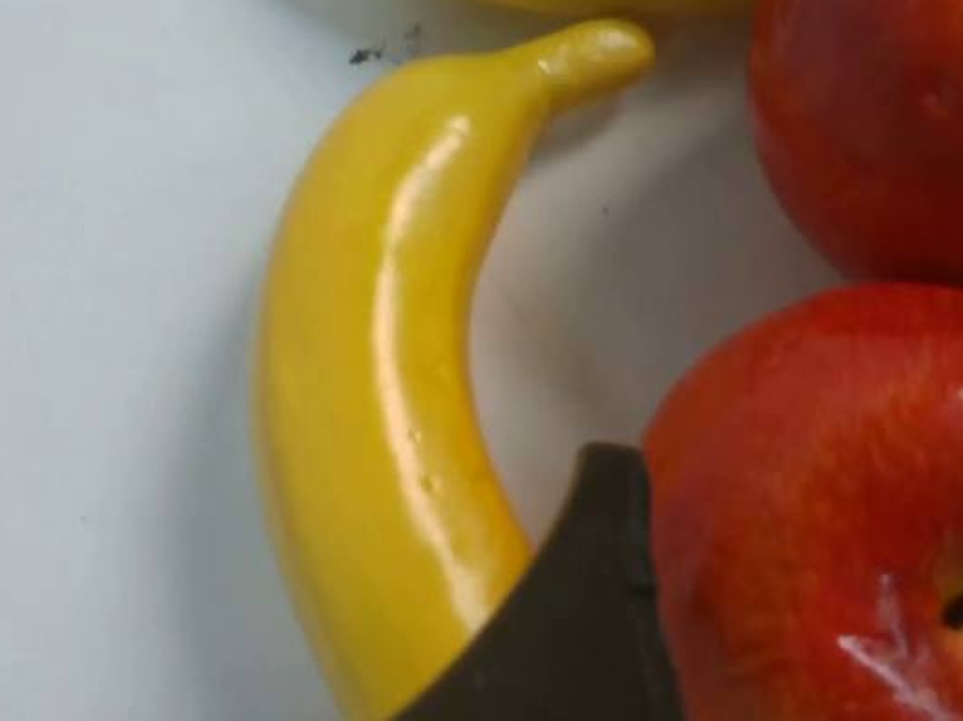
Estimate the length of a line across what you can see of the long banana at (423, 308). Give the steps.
Actual size ~ 11.1 cm
Opposite edges: (330, 685), (486, 55)
Size in the image = sqrt((486 - 330)**2 + (685 - 55)**2) = 649 px
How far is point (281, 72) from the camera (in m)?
0.23
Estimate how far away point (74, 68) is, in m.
0.23
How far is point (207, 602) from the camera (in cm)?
19.6
